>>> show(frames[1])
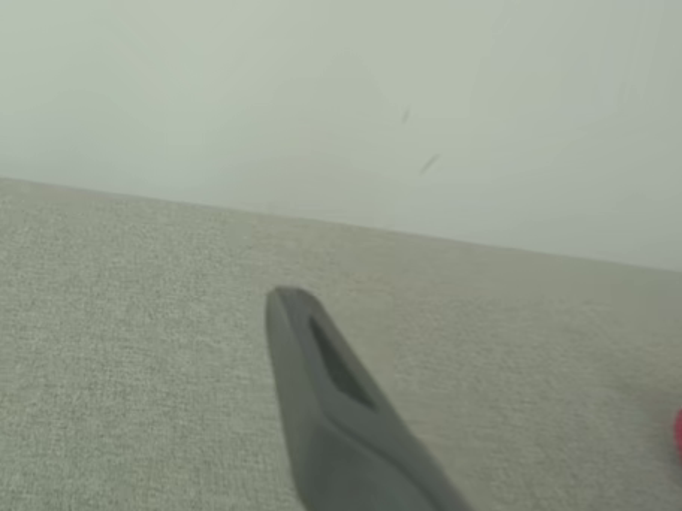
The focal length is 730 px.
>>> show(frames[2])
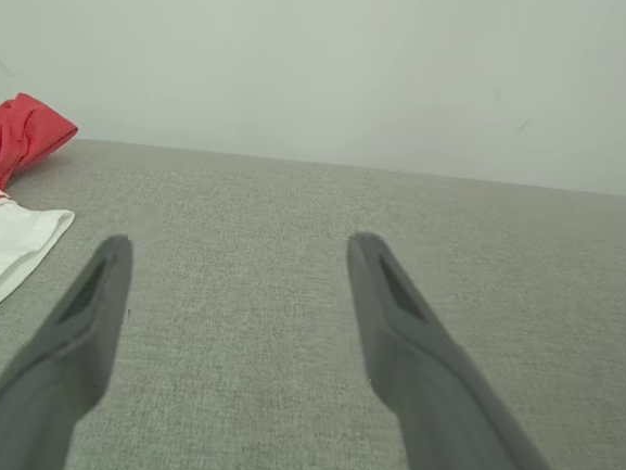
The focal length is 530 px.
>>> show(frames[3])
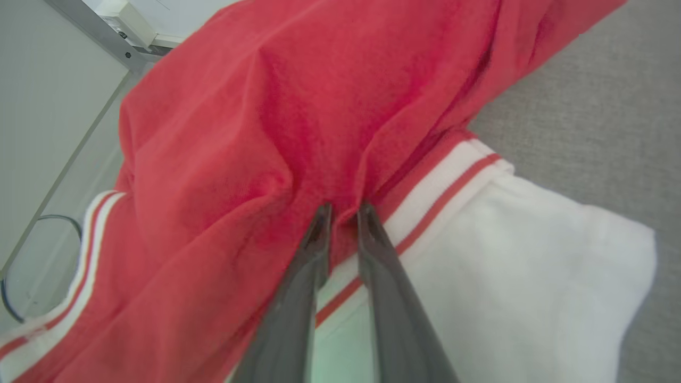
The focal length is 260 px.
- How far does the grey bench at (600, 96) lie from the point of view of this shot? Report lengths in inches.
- about 3.6 in
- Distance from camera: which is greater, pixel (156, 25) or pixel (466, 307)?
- pixel (156, 25)
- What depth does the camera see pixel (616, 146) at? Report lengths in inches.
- about 3.4 in
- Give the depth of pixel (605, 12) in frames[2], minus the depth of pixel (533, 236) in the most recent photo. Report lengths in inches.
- 18.9 in
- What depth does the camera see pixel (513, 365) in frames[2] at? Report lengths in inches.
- about 10.2 in
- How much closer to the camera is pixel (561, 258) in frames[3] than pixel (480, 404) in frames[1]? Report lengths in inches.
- 9.8 in
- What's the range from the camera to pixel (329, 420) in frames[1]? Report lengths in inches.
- about 3.5 in
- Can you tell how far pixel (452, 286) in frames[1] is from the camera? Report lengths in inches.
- about 17.0 in
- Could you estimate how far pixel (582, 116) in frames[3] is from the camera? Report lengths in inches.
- about 3.6 in
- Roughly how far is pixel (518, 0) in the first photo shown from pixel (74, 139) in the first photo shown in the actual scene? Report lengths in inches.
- about 14.0 in
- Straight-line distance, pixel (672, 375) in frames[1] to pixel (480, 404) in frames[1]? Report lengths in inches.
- about 4.9 in
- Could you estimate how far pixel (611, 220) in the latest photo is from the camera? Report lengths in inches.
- about 3.1 in
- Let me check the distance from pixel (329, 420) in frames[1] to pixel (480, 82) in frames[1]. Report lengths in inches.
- about 23.0 in
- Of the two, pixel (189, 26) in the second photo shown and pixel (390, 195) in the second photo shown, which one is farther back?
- pixel (189, 26) in the second photo shown
